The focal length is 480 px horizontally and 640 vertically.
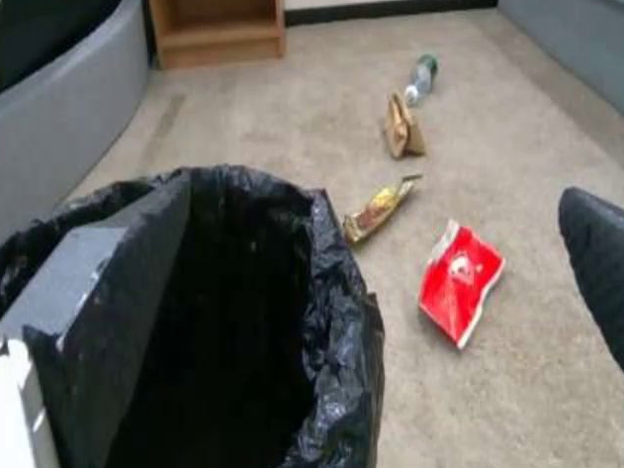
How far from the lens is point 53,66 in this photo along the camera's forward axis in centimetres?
98.4

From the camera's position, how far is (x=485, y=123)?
1.098m

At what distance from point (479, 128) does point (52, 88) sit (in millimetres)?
892

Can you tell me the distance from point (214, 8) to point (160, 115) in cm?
57.3

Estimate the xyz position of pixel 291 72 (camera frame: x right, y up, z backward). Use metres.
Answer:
(-0.059, 0.363, -1.443)

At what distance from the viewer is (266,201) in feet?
1.156

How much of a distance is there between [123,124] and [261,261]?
96.0 centimetres

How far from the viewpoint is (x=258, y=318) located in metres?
0.380

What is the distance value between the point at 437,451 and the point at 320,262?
30.9 cm

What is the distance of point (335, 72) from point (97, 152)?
0.672m

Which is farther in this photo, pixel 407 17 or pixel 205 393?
pixel 407 17

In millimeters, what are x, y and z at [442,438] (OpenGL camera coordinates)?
(145, -169, -535)

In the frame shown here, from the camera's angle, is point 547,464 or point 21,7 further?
point 21,7

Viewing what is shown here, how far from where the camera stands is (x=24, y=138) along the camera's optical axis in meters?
0.886

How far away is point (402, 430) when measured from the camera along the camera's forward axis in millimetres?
549

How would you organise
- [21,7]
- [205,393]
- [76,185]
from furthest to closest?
[76,185], [21,7], [205,393]

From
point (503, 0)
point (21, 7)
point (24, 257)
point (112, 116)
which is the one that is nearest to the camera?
point (24, 257)

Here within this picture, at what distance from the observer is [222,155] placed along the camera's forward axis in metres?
1.073

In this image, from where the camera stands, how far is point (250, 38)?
1525 mm

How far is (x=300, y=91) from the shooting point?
1.318m

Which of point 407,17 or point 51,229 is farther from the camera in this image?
point 407,17

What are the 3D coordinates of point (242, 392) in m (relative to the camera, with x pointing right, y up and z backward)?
(-0.057, -0.099, -0.413)

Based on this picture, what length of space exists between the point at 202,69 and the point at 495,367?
119.3 cm
